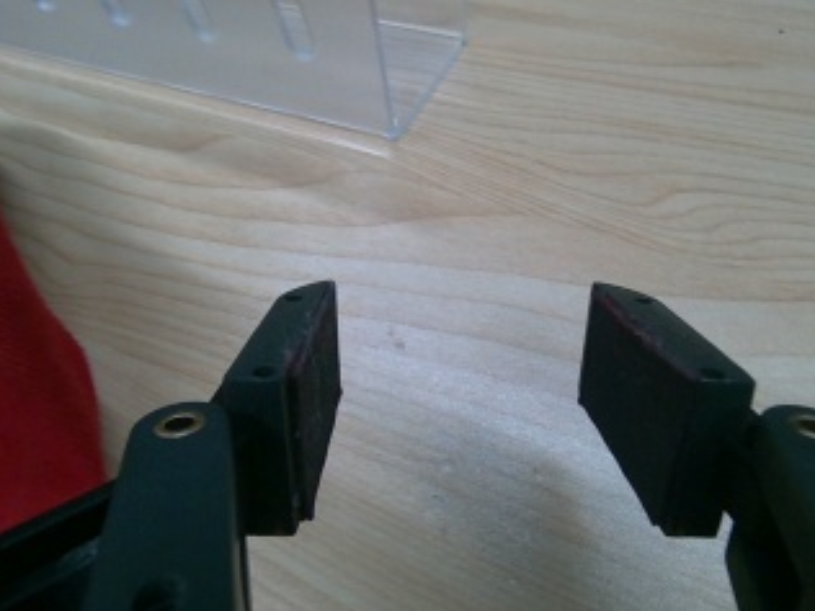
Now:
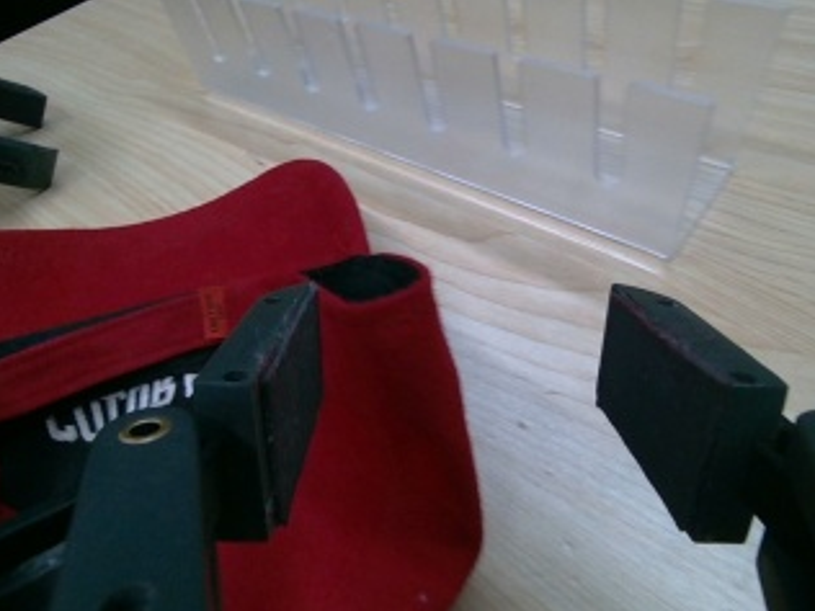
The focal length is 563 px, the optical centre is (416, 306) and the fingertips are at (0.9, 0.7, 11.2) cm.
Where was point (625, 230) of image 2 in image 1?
[340, 112]
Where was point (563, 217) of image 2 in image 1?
[279, 109]
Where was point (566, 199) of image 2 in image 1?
[273, 87]
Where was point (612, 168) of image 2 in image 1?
[305, 45]
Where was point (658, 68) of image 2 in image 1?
out of view
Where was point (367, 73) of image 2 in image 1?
out of view
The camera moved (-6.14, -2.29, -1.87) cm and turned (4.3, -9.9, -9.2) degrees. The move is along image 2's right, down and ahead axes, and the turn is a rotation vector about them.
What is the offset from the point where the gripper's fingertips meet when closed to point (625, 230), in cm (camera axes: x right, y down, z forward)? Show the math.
Match in image 1: (340, 112)
Lens distortion: small
Corrected for the turn = (340, 112) rotated by (-4.3, 9.9, 9.2) degrees = (466, 157)
Shift in x = 466 − 625 = -159 px
Pixels from centre = 466 − 416 = 50 px
Depth = (focal length × move right − pixels from centre × move ahead) ÷ shift = (563 × (-6.14) − 50 × (-1.87)) ÷ (-159) = (-3456.82 − (-93.5)) ÷ (-159) = -3363.32 ÷ (-159) = 21.2 cm
Right of the camera = (x − centre x) × depth ÷ focal length = (625 − 416) × 21.2 ÷ 563 = 7.9 cm
Down from the camera = (y − centre y) × depth ÷ focal length = (230 − 306) × 21.2 ÷ 563 = -2.9 cm
Offset = (right, down, depth) − fingertips = (7.9, -2.9, 21.2) − (0.9, 0.7, 11.2) = (7.0, -3.6, 10.0) cm
Would the fingertips close on that exact spot? no
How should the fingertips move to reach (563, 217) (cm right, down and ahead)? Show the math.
Match in image 1: (279, 109)
Lens distortion: small
Corrected for the turn = (279, 109) rotated by (-4.3, 9.9, 9.2) degrees = (409, 148)
Shift in x = 409 − 563 = -154 px
Pixels from centre = 409 − 416 = -7 px
Depth = (focal length × move right − pixels from centre × move ahead) ÷ shift = (563 × (-6.14) − (-7) × (-1.87)) ÷ (-154) = (-3456.82 − 13.09) ÷ (-154) = -3469.91 ÷ (-154) = 22.5 cm
Right of the camera = (x − centre x) × depth ÷ focal length = (563 − 416) × 22.5 ÷ 563 = 5.9 cm
Down from the camera = (y − centre y) × depth ÷ focal length = (217 − 306) × 22.5 ÷ 563 = -3.6 cm
Offset = (right, down, depth) − fingertips = (5.9, -3.6, 22.5) − (0.9, 0.7, 11.2) = (5.0, -4.3, 11.3) cm
Would the fingertips close on that exact spot? no
